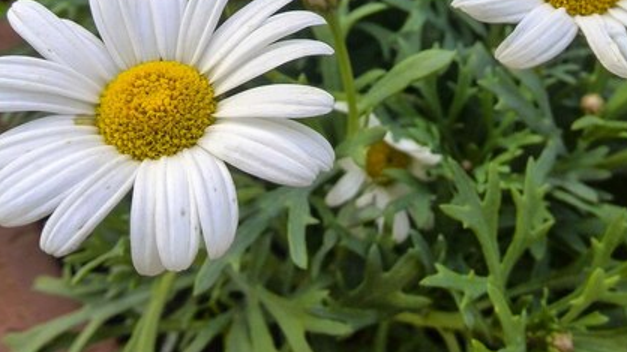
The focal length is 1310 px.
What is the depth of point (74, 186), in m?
0.152
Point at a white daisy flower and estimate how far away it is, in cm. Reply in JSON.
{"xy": [146, 114], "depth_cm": 16.1}
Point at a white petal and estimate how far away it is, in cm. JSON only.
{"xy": [35, 78], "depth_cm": 15.9}
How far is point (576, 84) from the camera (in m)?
0.214
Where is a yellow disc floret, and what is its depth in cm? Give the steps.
Position in the image: (155, 110)
Opposite edges: (96, 125), (215, 95)
Span in the image = √((215 - 96)² + (125 - 95)²) = 123 px
Real span ≈ 1.5 cm
Depth = focal length · real span / span in the image = 1310 · 1.5 / 123 = 16.0 cm
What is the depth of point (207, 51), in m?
0.166
